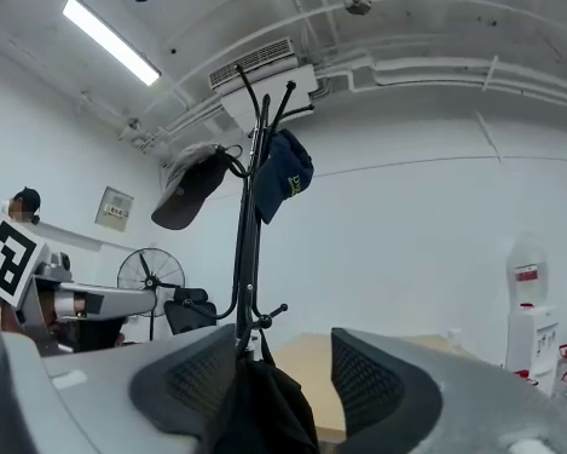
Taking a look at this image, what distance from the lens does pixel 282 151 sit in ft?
1.373

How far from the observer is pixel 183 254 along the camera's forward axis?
80.22 inches

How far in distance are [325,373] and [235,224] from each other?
1.558m

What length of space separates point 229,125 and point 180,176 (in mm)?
2353

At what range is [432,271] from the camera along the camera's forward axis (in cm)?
104.9

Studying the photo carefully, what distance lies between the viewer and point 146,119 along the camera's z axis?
194.2 cm

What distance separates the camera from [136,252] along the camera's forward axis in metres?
1.664

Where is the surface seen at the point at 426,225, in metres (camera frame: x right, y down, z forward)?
(1.057, -0.023, 1.160)

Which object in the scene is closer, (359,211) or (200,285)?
(359,211)

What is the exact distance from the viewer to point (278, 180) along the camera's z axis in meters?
0.410

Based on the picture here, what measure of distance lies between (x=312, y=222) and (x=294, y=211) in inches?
8.06

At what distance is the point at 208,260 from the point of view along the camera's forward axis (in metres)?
1.846

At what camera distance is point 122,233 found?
2.054 metres

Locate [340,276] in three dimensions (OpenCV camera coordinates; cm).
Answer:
(42.7, 36.8, 130.4)

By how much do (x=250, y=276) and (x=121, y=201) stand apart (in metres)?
2.831

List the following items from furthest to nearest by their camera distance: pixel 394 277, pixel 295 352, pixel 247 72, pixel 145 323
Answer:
1. pixel 145 323
2. pixel 247 72
3. pixel 394 277
4. pixel 295 352

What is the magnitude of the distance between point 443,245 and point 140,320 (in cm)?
345.7

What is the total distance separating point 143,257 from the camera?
1.667 metres

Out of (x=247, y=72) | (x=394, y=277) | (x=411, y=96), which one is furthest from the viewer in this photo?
(x=411, y=96)

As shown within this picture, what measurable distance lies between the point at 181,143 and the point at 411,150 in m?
2.925

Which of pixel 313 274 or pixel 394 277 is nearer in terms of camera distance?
pixel 394 277

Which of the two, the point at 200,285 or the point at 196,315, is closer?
the point at 196,315

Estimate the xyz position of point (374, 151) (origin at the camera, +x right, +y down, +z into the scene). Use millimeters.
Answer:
(816, -687, 1511)
